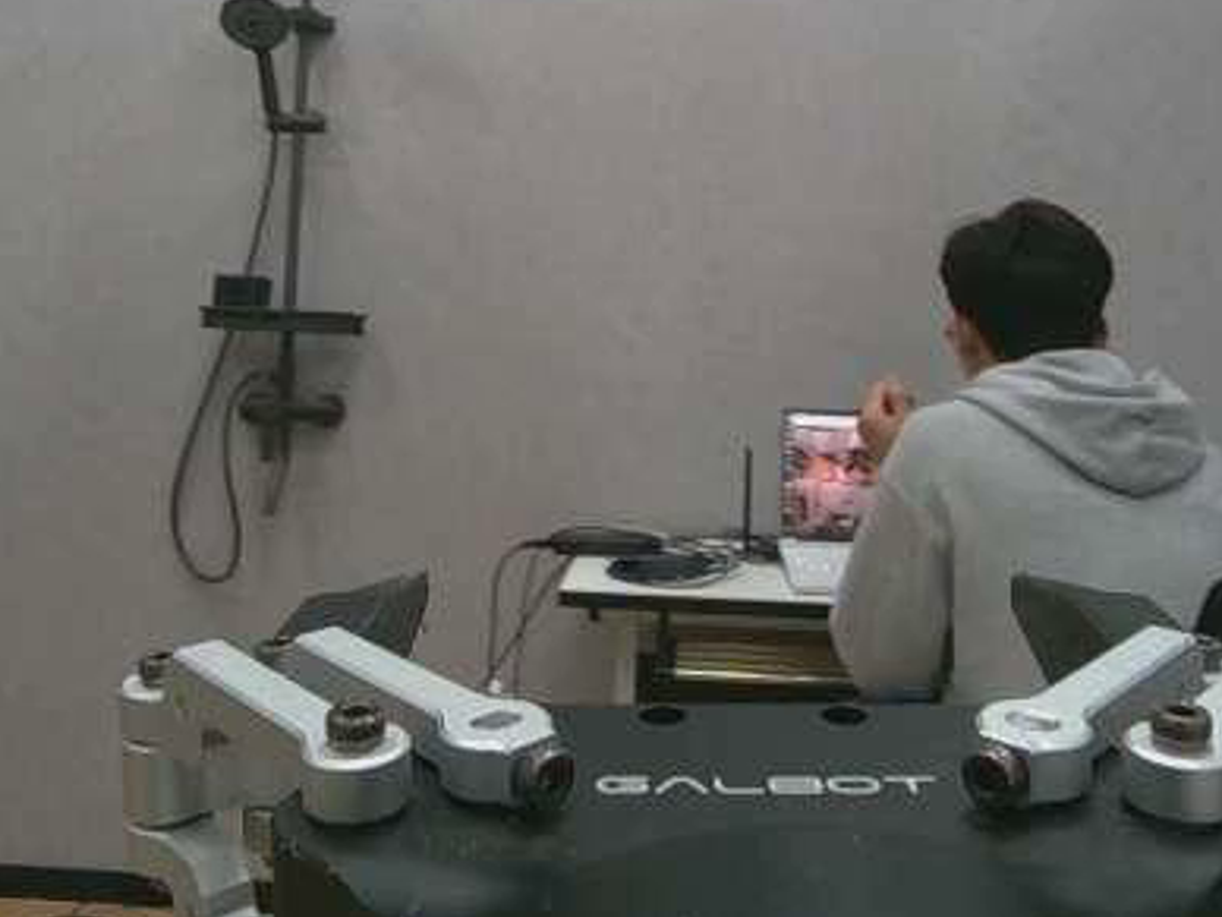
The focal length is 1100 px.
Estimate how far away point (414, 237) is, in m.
1.97
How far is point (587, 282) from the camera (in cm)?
196.3
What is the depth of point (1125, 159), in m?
1.94
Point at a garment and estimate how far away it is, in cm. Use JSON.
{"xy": [1066, 464], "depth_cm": 106.9}
